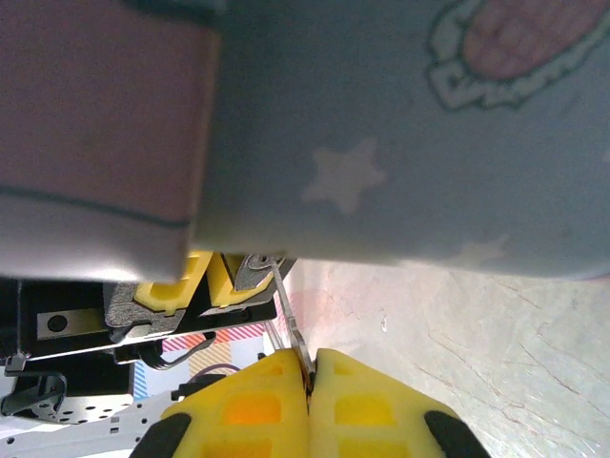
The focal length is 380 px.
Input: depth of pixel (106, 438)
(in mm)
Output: 386
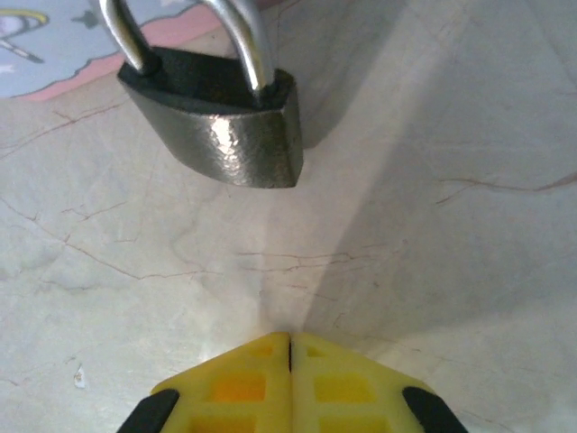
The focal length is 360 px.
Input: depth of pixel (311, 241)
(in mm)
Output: 88
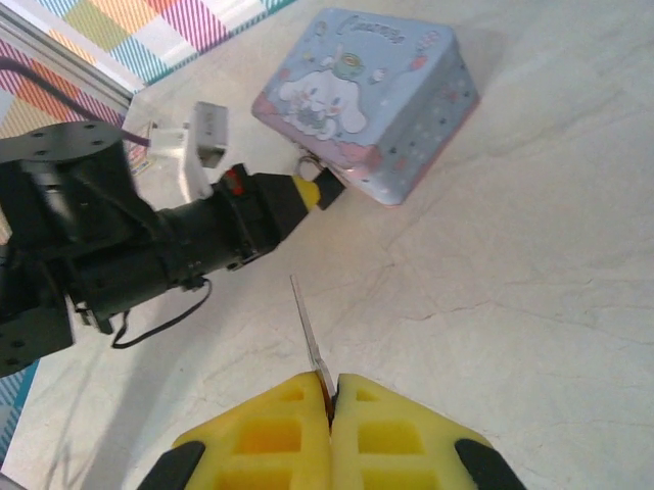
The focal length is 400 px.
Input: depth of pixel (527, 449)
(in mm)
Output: 237
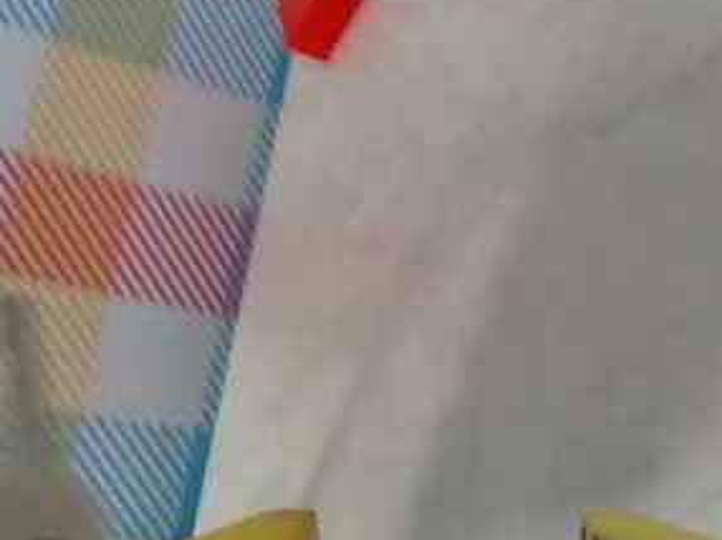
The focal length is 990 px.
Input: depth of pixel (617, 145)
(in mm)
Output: 385
